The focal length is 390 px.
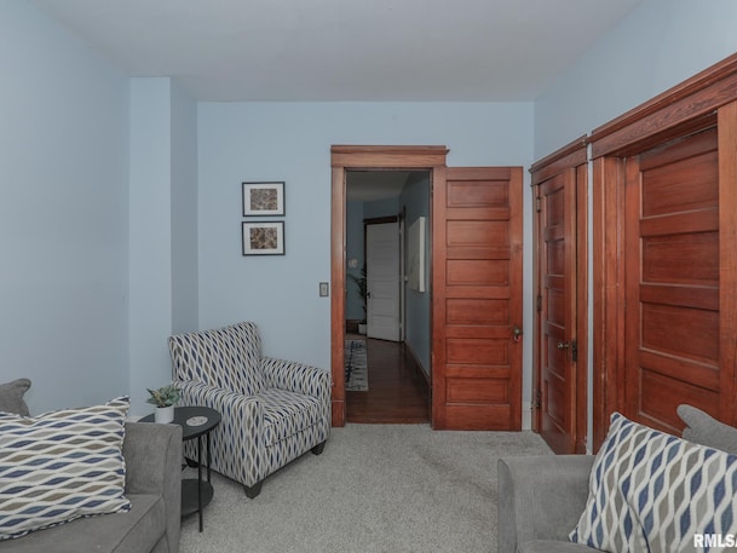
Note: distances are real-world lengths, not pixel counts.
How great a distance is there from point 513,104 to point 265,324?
9.21ft

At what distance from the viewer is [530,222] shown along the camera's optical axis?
3.30m

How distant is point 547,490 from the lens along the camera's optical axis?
1.46 meters

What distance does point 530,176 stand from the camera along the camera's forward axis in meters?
3.31

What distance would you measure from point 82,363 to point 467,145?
10.5 feet

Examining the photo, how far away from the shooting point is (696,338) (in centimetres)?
183

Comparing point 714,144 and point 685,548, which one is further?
point 714,144

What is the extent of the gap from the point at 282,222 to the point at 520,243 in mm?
1999

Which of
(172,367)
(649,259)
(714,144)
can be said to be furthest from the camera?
(172,367)

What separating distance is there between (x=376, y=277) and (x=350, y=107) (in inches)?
170

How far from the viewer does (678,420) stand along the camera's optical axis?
1.95 meters

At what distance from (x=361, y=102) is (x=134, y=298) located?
7.72 ft

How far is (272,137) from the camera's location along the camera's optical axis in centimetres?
332

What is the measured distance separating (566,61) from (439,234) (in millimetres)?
1466

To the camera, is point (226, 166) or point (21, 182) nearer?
point (21, 182)

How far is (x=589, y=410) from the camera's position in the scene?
252 centimetres

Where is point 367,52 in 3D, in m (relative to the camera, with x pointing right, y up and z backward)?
(-0.01, 1.43, -2.52)

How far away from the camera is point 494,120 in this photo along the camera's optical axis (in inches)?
132

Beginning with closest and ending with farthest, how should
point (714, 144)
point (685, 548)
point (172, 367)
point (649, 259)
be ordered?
point (685, 548)
point (714, 144)
point (649, 259)
point (172, 367)

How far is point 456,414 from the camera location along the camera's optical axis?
333cm

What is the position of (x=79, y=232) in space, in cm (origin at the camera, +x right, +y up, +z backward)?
(-172, 26, -233)

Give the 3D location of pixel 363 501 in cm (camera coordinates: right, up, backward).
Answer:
(-3, -131, -230)
